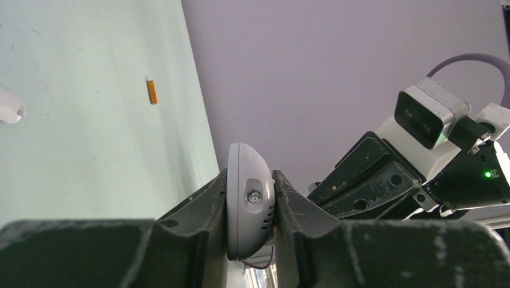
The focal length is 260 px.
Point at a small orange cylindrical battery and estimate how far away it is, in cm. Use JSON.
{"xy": [151, 88], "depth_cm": 46.4}
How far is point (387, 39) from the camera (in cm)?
78.7
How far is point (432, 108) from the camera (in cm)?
18.0
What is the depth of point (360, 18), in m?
0.79
